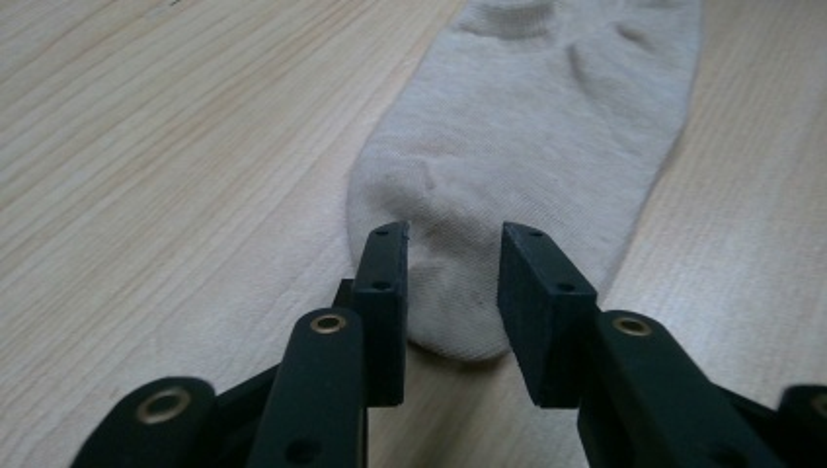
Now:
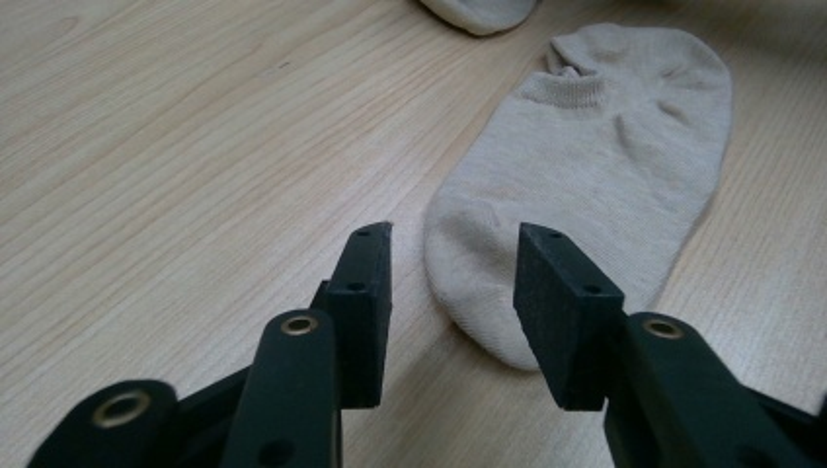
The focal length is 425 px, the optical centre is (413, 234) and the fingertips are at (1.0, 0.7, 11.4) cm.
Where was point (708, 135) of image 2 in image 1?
[675, 62]
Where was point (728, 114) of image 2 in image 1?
[696, 35]
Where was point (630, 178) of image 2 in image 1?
[588, 118]
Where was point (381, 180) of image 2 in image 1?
[292, 137]
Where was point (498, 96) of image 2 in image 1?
[433, 30]
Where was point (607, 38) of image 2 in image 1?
out of view
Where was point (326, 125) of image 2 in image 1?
[228, 73]
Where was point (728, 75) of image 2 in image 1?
out of view
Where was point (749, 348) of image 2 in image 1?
[714, 310]
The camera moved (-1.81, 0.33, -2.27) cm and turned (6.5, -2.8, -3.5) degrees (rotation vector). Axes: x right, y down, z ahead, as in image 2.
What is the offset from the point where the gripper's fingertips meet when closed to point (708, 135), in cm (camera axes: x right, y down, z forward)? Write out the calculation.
Same point in image 1: (675, 62)
Lens distortion: small
With the camera's turn undone = (675, 62) rotated by (-6.5, 2.8, 3.5) degrees = (703, 128)
Disparity in y = 128 − 135 = -7 px, too small to triangulate
Depth by eye ≈ 16.9 cm
Right of the camera ≈ 11.9 cm
Down from the camera ≈ -4.0 cm
Offset = (right, down, depth) − fingertips = (11.9, -4.0, 16.9) − (1.0, 0.7, 11.4) = (10.9, -4.7, 5.5) cm
Would the fingertips close on that exact spot? no
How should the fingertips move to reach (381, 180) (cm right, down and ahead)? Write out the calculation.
Same point in image 1: (292, 137)
Lens distortion: small
With the camera's turn undone = (292, 137) rotated by (-6.5, 2.8, 3.5) degrees = (321, 181)
Disparity in x = 321 − 381 = -60 px
Pixels from centre = 321 − 413 = -92 px
Depth = (focal length × move right − pixels from centre × move ahead) ÷ disparity = (425 × (-1.81) − (-92) × (-2.27)) ÷ (-60) = (-769.25 − 208.84) ÷ (-60) = -978.09 ÷ (-60) = 16.3 cm
Right of the camera = (x − centre x) × depth ÷ focal length = (381 − 413) × 16.3 ÷ 425 = -1.2 cm
Down from the camera = (y − centre y) × depth ÷ focal length = (180 − 234) × 16.3 ÷ 425 = -2.1 cm
Offset = (right, down, depth) − fingertips = (-1.2, -2.1, 16.3) − (1.0, 0.7, 11.4) = (-2.2, -2.8, 4.9) cm
Would the fingertips close on that exact spot? no
